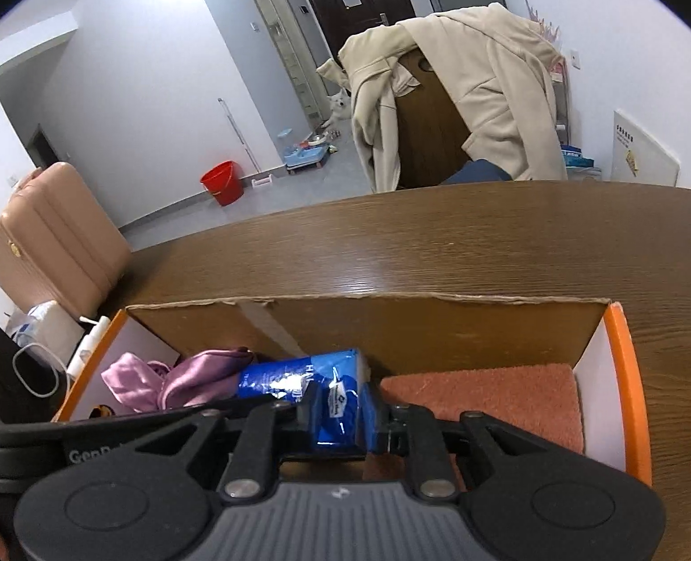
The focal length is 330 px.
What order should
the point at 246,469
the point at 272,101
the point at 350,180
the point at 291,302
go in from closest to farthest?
the point at 246,469 → the point at 291,302 → the point at 350,180 → the point at 272,101

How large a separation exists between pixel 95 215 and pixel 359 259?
41.2 centimetres

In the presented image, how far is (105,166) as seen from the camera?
2.753 meters

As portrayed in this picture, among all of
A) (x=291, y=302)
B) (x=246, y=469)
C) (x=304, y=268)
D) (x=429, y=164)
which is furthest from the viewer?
(x=429, y=164)

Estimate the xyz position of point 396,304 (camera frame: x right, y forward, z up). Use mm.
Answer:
(23, 146, -11)

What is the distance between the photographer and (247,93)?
2158 mm

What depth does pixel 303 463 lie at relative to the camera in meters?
0.149

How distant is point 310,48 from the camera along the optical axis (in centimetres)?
317.7

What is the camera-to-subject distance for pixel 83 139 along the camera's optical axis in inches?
98.72

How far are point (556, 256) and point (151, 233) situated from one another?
3504 millimetres

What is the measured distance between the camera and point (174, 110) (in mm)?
2283

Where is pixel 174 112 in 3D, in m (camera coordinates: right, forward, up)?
(-1.427, 2.294, 1.466)

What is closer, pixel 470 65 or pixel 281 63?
pixel 470 65

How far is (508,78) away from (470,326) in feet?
2.364

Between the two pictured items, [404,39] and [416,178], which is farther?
[416,178]

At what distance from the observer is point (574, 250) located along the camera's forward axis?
0.712 feet

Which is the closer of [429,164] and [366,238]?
[366,238]

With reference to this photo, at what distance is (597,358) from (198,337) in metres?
0.243

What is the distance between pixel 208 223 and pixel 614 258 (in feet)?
8.747

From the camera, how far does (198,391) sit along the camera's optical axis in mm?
174

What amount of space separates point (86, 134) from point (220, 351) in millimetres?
3884

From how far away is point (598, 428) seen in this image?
9.5 cm

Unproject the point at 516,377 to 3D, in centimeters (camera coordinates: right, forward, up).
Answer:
(7.9, 13.4, -4.3)
